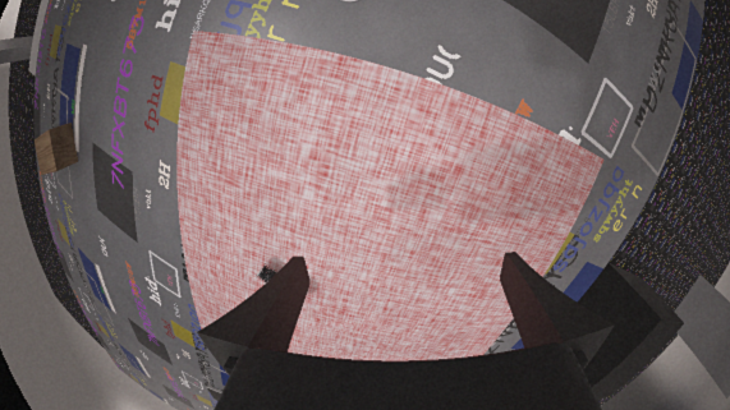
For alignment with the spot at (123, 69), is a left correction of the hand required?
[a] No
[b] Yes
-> [b]
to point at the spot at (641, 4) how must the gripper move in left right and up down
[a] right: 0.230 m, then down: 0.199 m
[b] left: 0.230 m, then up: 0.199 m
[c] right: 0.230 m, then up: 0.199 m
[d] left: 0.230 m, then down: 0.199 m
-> [c]
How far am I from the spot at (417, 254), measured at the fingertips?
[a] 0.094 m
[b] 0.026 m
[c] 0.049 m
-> [a]
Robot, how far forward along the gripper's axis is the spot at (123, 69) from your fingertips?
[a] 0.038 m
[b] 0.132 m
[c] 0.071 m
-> [c]
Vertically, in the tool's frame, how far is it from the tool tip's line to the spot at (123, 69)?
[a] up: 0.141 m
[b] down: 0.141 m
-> [a]
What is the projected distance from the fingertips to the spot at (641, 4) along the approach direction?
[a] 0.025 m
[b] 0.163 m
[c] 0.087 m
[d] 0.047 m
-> [c]
